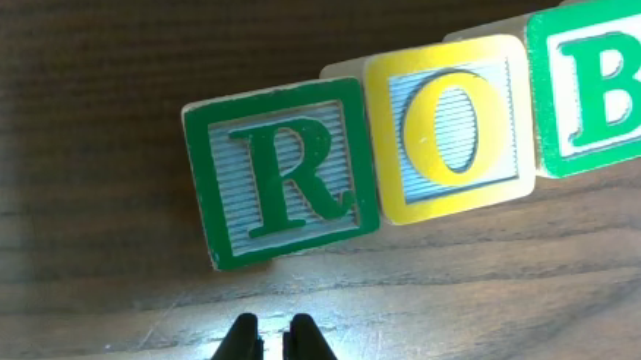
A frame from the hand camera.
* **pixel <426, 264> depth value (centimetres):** 12.3
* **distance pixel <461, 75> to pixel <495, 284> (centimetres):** 6.7
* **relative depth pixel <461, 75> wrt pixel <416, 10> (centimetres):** -2.7
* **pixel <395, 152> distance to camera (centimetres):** 8.3
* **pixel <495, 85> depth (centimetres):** 8.6
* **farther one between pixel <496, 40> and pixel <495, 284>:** pixel <495, 284>
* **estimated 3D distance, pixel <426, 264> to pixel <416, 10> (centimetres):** 6.1
